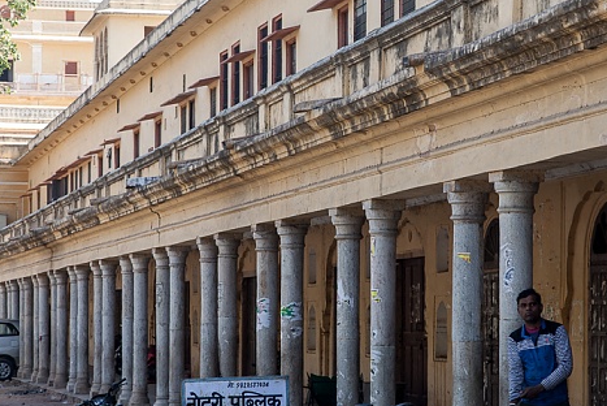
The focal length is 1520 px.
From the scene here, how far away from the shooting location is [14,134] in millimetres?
68296

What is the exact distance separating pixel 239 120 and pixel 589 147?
1095 centimetres

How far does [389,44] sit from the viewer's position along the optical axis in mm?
16239

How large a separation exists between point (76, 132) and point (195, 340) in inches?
476

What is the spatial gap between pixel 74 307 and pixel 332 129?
20588mm

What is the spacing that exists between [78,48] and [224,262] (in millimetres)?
57786

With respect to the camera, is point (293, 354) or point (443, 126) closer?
point (443, 126)

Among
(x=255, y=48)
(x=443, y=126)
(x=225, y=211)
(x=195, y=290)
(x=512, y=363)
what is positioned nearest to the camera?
(x=512, y=363)

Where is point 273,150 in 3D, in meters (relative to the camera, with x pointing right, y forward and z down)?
(-0.39, 19.66, -0.68)

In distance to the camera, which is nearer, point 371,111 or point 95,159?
point 371,111

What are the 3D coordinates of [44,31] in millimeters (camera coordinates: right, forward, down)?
(-13497, 79453, -8921)

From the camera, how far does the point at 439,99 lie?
14315 millimetres

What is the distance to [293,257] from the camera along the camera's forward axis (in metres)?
20.2

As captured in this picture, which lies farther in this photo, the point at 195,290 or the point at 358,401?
the point at 195,290

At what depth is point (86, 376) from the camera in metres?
36.1

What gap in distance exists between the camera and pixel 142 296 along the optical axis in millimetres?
29677

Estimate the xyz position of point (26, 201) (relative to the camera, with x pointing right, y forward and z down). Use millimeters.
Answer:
(-11651, 64072, -82)

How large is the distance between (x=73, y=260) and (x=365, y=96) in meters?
21.7

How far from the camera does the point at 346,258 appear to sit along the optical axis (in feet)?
59.4

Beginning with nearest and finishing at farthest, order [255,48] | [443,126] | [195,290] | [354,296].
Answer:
1. [443,126]
2. [354,296]
3. [255,48]
4. [195,290]

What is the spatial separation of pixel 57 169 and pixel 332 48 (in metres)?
30.9

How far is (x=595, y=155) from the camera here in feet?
40.8

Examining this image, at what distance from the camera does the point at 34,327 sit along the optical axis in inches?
1770
